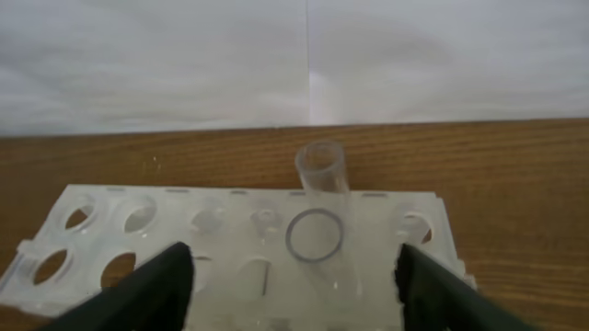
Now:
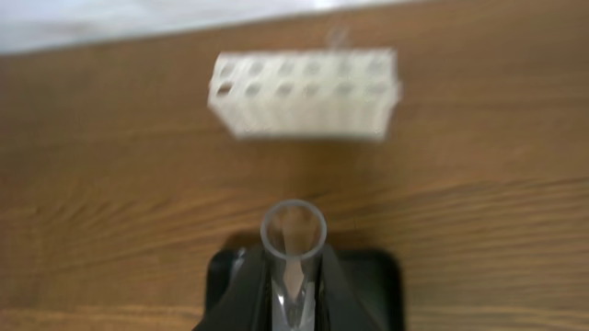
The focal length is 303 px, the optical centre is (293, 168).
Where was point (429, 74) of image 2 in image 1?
[496, 242]
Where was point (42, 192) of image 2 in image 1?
out of view
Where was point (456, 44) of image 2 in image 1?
[530, 194]
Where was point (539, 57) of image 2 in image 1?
out of view
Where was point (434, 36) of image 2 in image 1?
[490, 178]
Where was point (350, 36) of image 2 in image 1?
[358, 165]
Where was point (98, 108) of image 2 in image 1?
out of view
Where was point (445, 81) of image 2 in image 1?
[530, 257]
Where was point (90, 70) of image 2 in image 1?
out of view
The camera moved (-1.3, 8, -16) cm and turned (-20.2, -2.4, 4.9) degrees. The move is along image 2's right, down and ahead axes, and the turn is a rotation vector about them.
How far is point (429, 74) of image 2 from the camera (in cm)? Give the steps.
Match in image 1: (496, 242)
Lens distortion: small
With the camera's turn undone = (496, 242) rotated by (20.2, 2.4, -4.9) degrees = (513, 116)
Parallax in x = 513 - 429 = 84 px
Pixels from centre = 513 - 293 = 220 px
Depth = (focal length × move right - pixels from centre × move ahead) / parallax = (303 × (-1.3) - 220 × (-16)) / 84 = (-393.9 - (-3520)) / 84 = 3126.1 / 84 = 37.2 cm
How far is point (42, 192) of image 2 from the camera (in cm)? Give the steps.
Match in image 1: out of view, so can't triangulate
Estimated depth ≈ 40.5 cm
